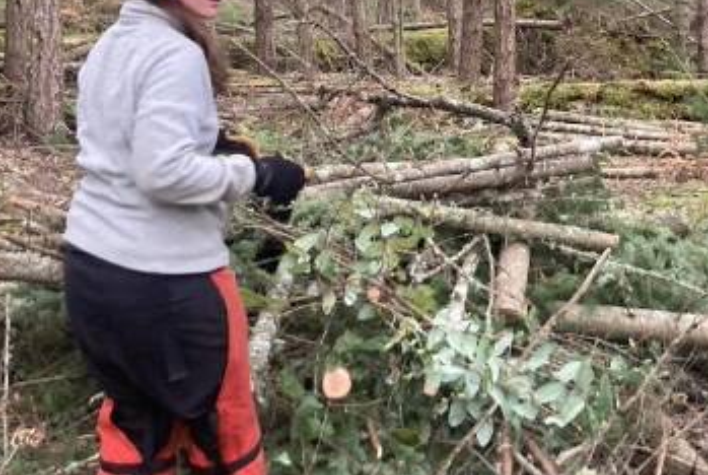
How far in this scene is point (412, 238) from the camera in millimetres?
4019

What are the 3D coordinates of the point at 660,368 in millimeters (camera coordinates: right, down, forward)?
(1202, 515, 4045)

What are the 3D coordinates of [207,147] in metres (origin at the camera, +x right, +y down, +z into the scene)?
(-0.43, -0.27, 3.14)

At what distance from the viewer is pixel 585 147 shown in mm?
5202

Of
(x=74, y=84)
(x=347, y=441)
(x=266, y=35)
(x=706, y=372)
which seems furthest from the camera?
(x=266, y=35)

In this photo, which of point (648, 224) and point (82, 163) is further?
point (648, 224)

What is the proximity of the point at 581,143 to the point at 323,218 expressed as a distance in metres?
1.70

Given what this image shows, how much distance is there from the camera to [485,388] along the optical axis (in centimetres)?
361

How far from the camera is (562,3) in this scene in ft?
55.8

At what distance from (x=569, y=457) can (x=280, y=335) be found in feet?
3.92

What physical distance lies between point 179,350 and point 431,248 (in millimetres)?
1534

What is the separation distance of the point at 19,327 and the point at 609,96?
7.38 meters

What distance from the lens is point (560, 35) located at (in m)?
16.6

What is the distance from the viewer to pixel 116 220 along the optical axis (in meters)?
3.10

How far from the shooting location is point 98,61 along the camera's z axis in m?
3.12

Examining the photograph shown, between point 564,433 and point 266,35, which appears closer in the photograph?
point 564,433

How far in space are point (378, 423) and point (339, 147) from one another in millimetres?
1748

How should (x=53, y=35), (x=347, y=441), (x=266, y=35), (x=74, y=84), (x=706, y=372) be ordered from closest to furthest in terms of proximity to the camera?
(x=347, y=441)
(x=706, y=372)
(x=53, y=35)
(x=74, y=84)
(x=266, y=35)

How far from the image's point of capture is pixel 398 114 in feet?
20.7

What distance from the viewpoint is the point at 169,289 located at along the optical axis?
3094mm

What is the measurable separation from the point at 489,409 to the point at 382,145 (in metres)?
2.35

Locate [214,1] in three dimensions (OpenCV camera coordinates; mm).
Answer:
(-416, -708, 3134)

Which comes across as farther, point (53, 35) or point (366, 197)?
point (53, 35)
